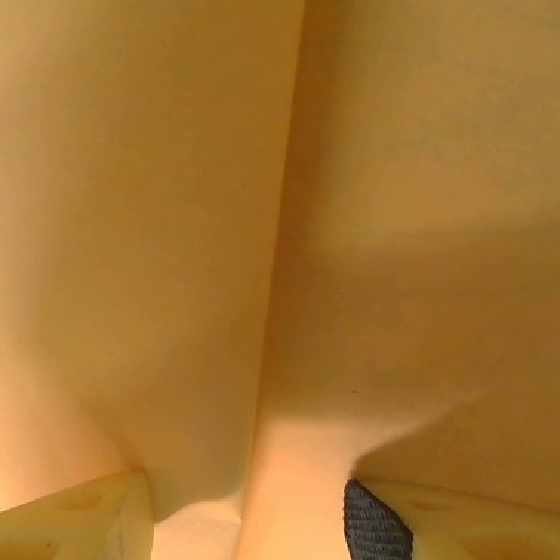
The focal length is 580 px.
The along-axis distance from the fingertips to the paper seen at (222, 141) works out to 0.7 cm.
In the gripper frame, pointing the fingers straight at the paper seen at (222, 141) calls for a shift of 0.6 cm left and 5.5 cm up.
